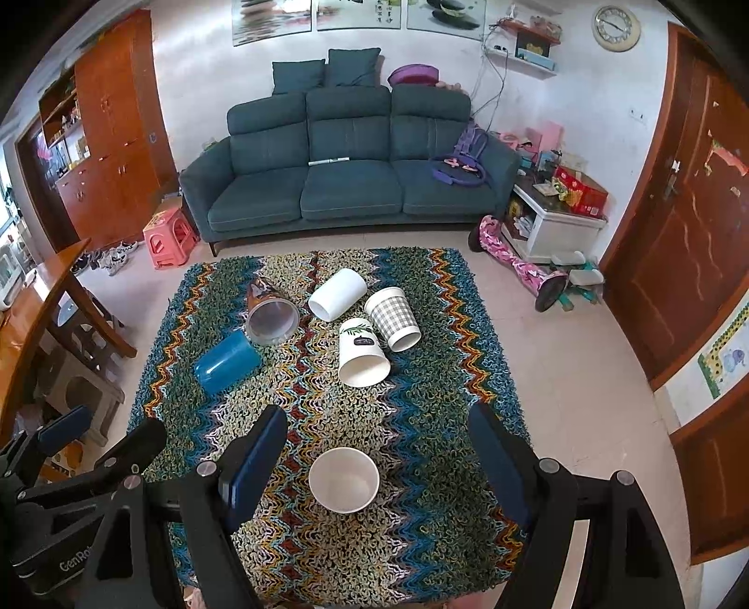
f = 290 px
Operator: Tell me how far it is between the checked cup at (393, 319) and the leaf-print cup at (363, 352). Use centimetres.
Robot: ~9 cm
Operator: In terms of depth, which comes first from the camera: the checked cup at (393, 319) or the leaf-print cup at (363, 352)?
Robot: Going with the leaf-print cup.
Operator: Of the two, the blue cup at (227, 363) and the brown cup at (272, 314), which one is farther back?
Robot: That would be the brown cup.
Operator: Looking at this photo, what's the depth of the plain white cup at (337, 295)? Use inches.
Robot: 19 in.
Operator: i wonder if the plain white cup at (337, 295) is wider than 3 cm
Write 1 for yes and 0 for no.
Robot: 1
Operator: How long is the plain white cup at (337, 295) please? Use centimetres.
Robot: Somewhere around 10 cm.
